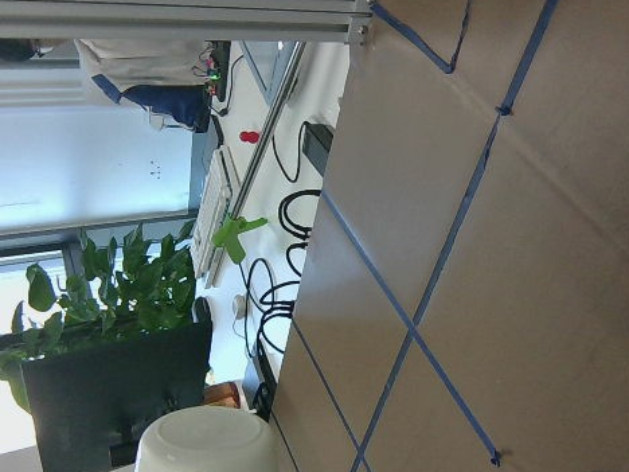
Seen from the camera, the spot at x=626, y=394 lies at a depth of 40.4 cm.
